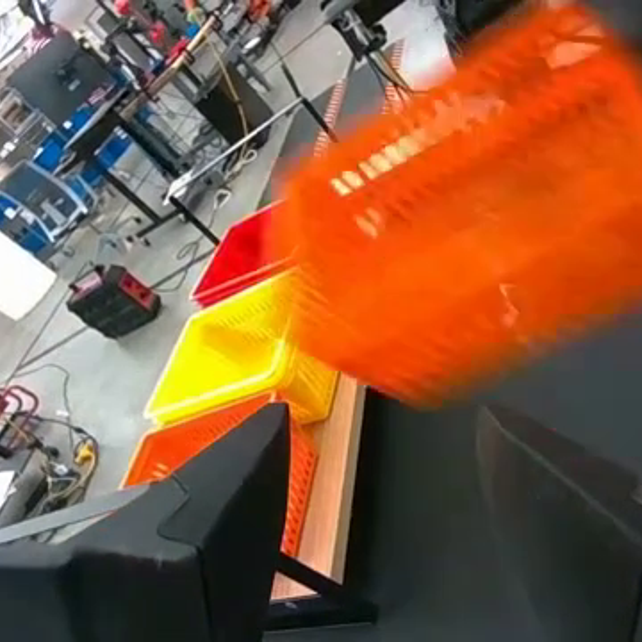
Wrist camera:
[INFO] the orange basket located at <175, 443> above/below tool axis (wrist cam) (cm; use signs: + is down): 18.5
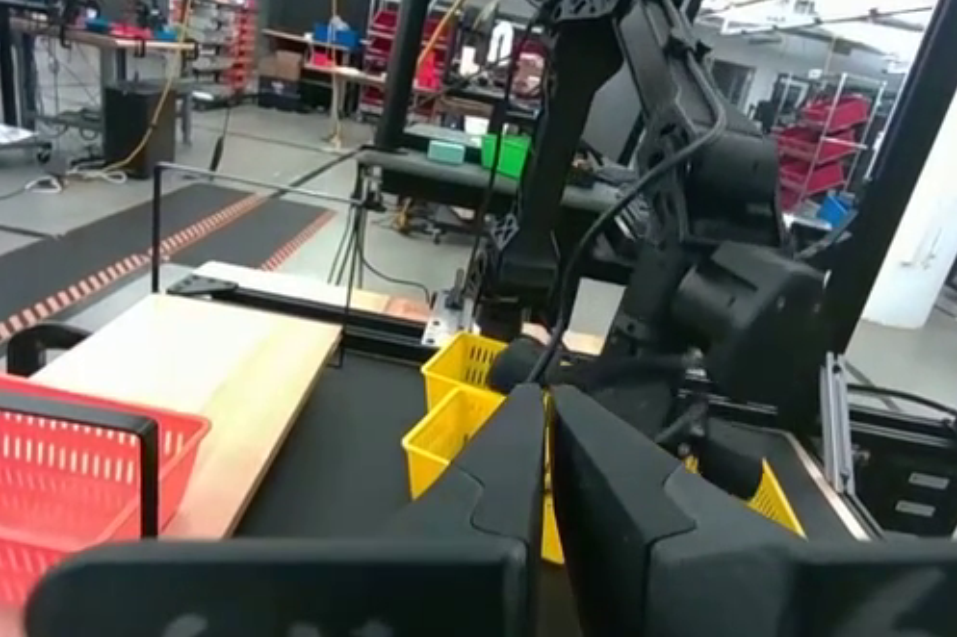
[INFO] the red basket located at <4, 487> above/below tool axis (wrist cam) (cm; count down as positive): 17.7
